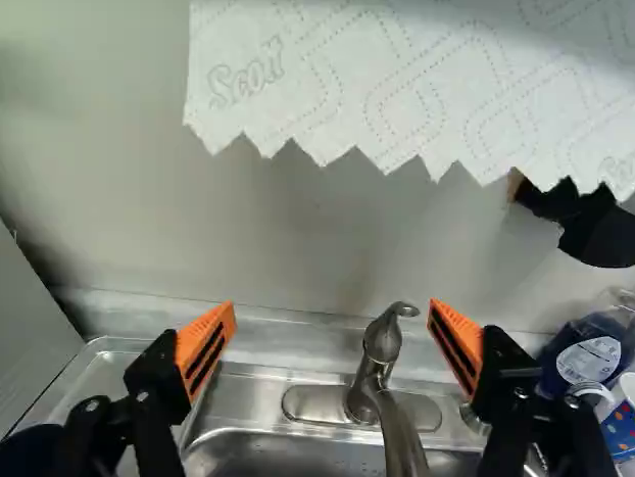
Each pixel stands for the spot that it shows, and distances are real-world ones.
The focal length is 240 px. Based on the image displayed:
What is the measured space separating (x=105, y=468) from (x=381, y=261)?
1.095 ft

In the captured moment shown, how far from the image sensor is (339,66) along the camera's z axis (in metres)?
0.095

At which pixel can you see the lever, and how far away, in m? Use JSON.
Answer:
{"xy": [403, 309], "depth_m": 0.224}

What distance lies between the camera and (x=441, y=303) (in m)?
0.157

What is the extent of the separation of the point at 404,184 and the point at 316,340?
11.98 inches

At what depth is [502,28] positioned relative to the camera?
9.0 centimetres

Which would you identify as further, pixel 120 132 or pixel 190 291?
pixel 190 291

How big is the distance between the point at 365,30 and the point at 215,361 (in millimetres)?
188

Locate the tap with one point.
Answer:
(371, 387)

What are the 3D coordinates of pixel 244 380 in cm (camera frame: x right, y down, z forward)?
(-12.5, 24.5, 41.9)

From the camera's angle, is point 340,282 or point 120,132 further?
point 340,282

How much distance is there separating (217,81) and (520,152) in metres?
0.124

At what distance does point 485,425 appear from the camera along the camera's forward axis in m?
0.362

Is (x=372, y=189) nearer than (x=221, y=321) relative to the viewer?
No

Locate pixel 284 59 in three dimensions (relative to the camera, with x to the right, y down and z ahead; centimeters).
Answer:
(-1.2, -6.7, 9.6)

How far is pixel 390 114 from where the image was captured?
0.316ft

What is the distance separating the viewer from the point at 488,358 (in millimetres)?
109

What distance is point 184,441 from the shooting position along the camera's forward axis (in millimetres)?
330

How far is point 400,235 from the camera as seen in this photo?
0.341m
